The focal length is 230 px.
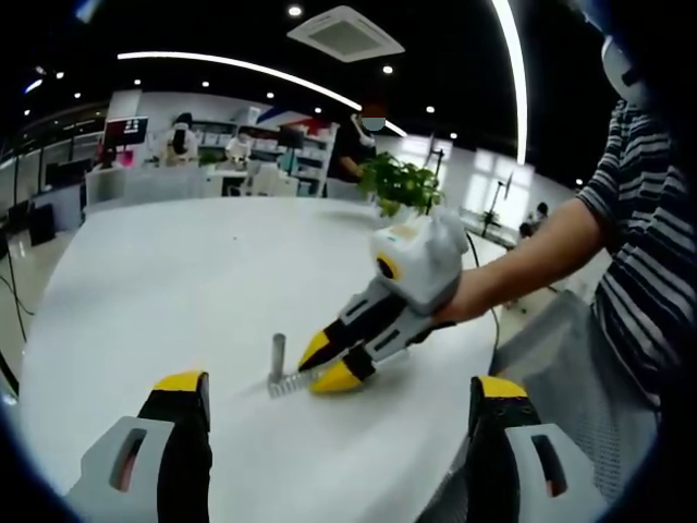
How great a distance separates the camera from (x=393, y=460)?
0.145 metres

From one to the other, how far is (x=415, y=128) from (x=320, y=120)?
90.59 inches

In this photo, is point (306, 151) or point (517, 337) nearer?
point (517, 337)

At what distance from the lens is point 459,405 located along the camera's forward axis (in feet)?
0.684

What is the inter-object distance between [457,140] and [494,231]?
215.7cm

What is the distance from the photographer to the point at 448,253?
0.156m

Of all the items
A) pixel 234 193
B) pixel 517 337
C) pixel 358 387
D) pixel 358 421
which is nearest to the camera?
pixel 358 421

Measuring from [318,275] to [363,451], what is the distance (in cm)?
33.2

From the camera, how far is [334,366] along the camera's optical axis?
20.2 centimetres

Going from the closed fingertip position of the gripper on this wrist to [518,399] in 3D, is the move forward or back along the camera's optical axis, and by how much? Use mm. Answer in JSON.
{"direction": "back", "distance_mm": 49}

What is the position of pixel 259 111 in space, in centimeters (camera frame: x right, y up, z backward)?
(-187.0, 345.9, -391.9)

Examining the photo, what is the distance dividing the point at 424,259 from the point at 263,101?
552.9 cm

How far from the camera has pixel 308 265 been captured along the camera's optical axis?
1.556ft

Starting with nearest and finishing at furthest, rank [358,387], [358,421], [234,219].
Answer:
[358,421]
[358,387]
[234,219]

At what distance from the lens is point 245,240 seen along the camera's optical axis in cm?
53.3

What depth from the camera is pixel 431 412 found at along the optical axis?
0.199m

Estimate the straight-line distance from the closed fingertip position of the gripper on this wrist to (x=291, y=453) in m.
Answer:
0.103

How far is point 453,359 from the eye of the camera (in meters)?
0.285

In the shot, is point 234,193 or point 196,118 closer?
point 234,193

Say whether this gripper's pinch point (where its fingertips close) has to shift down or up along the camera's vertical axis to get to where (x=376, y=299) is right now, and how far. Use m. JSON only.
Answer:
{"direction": "up", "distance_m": 0.029}

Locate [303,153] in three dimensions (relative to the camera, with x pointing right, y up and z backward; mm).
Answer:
(-994, 2765, -4898)

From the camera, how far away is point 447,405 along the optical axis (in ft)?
0.682

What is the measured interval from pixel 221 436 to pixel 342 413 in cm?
11.3

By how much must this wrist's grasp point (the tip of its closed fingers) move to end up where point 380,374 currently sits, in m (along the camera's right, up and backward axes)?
(0.037, -0.060, -0.127)

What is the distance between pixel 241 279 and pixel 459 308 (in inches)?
13.00

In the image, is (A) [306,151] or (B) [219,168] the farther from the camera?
(A) [306,151]

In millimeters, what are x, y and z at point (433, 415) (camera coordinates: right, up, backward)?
(93, -153, -195)
